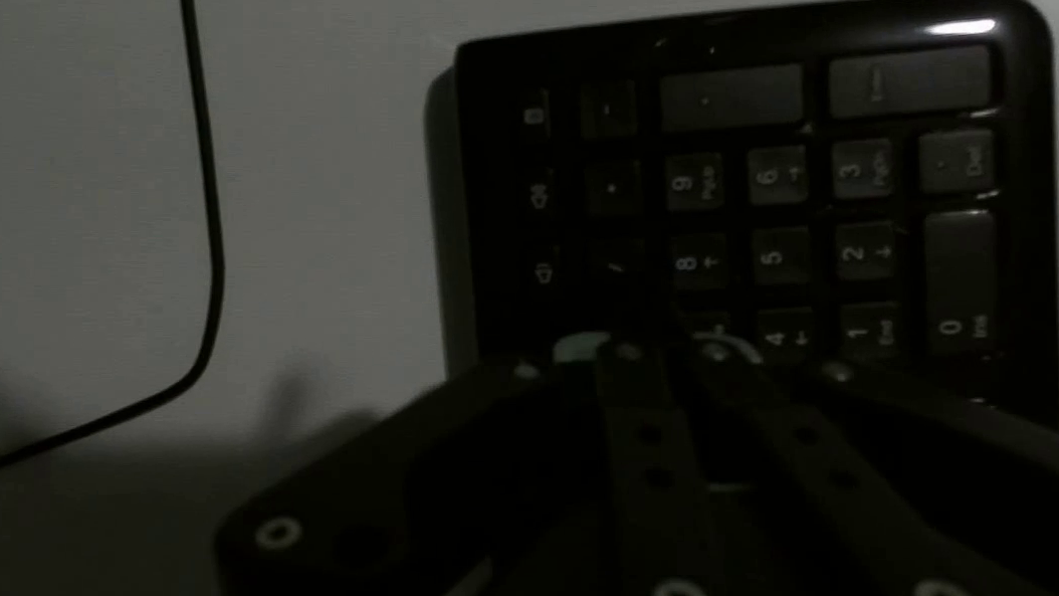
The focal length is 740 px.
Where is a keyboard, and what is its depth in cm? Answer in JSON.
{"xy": [734, 100], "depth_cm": 17.3}
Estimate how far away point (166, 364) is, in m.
0.233
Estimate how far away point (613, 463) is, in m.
0.091
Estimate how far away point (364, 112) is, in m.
0.213
